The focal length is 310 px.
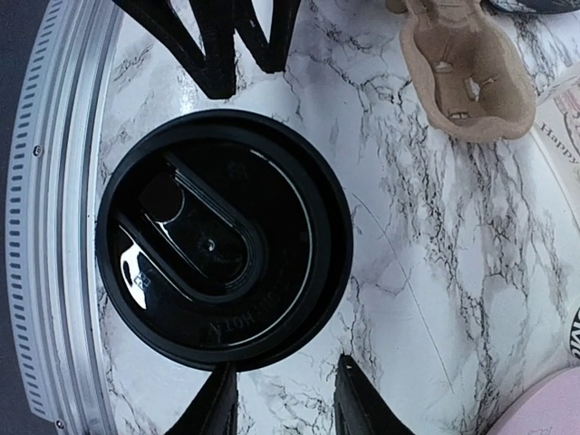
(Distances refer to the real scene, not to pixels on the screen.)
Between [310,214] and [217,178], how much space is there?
0.029 metres

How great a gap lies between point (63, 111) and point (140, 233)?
23.2cm

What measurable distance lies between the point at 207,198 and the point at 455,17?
220 millimetres

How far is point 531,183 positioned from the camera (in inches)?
8.19

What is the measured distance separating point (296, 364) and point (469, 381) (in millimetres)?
149

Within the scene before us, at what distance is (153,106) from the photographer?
22.2 centimetres

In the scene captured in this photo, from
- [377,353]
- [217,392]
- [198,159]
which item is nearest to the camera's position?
[217,392]

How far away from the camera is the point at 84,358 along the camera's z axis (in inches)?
8.63

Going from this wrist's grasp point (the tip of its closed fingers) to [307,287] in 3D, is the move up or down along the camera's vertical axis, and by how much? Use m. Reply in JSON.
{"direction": "up", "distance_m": 0.031}

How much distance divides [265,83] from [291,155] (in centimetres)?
15.4

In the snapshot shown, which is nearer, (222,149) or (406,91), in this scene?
(222,149)

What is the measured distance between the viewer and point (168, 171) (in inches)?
3.72

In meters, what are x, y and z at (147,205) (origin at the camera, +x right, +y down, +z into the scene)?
(-0.044, -0.003, 0.095)

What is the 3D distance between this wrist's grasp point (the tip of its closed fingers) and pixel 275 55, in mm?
144

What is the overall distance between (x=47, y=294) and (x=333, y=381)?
25.7 centimetres

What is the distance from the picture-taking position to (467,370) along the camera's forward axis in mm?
204

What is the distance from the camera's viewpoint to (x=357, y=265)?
21.1 centimetres

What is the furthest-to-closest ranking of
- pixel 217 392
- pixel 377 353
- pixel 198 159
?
pixel 377 353
pixel 198 159
pixel 217 392

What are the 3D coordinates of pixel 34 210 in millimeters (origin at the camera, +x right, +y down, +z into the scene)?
(-229, -5, 226)

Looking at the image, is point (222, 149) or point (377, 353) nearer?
point (222, 149)

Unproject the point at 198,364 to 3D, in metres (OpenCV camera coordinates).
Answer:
(-0.027, 0.047, 0.088)

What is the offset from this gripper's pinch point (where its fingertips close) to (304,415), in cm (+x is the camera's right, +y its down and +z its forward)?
(1.5, 10.3, 11.4)

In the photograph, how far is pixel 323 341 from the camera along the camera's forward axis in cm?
21.0

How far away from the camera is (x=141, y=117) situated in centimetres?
22.2

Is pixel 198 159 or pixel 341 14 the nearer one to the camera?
pixel 198 159

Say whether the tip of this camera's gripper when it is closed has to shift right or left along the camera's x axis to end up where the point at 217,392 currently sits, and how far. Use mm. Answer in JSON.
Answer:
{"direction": "left", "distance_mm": 18}

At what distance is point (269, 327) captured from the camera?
0.289ft
